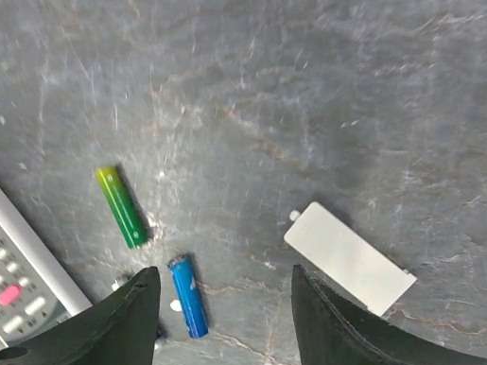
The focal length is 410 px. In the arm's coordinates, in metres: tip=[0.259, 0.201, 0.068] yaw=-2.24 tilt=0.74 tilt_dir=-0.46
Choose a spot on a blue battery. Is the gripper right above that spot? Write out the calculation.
Blue battery: pixel (187, 296)
Going straight down, the gripper lands at: (247, 242)
Offset right in the image ≈ -0.029 m
Offset up in the image ≈ -0.028 m
Image right, in the arm's axes = (cos(yaw), sin(yaw)) = (cos(-2.24), sin(-2.24)) = (-0.620, -0.784)
Image up, in the arm's axes = (-sin(yaw), cos(yaw)) = (0.784, -0.620)
Move = offset right * image right + offset up * image up = -0.029 * (-0.620, -0.784) + (-0.028) * (0.784, -0.620) = (-0.004, 0.040) m
Target = tip + move = (0.259, 0.201) + (-0.004, 0.040) = (0.255, 0.241) m
Length of the move = sqrt((-0.004)^2 + 0.040^2) = 0.040 m
Lined up (within 0.02 m)? 0.040 >= 0.02, so no
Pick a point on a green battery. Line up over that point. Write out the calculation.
Green battery: pixel (122, 204)
Going straight down, the gripper lands at: (247, 242)
Offset right in the image ≈ -0.062 m
Offset up in the image ≈ 0.019 m
Image right, in the arm's axes = (cos(yaw), sin(yaw)) = (cos(-2.24), sin(-2.24)) = (-0.620, -0.784)
Image up, in the arm's axes = (-sin(yaw), cos(yaw)) = (0.784, -0.620)
Move = offset right * image right + offset up * image up = -0.062 * (-0.620, -0.784) + 0.019 * (0.784, -0.620) = (0.053, 0.037) m
Target = tip + move = (0.259, 0.201) + (0.053, 0.037) = (0.312, 0.238) m
Length of the move = sqrt(0.053^2 + 0.037^2) = 0.065 m
Already lined up (within 0.02 m)? 0.065 >= 0.02, so no
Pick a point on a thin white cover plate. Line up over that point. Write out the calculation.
Thin white cover plate: pixel (349, 258)
Going straight down, the gripper lands at: (247, 242)
Offset right in the image ≈ 0.049 m
Offset up in the image ≈ -0.006 m
Image right, in the arm's axes = (cos(yaw), sin(yaw)) = (cos(-2.24), sin(-2.24)) = (-0.620, -0.784)
Image up, in the arm's axes = (-sin(yaw), cos(yaw)) = (0.784, -0.620)
Move = offset right * image right + offset up * image up = 0.049 * (-0.620, -0.784) + (-0.006) * (0.784, -0.620) = (-0.035, -0.035) m
Target = tip + move = (0.259, 0.201) + (-0.035, -0.035) = (0.224, 0.166) m
Length of the move = sqrt((-0.035)^2 + (-0.035)^2) = 0.049 m
Already lined up (within 0.02 m)? 0.049 >= 0.02, so no
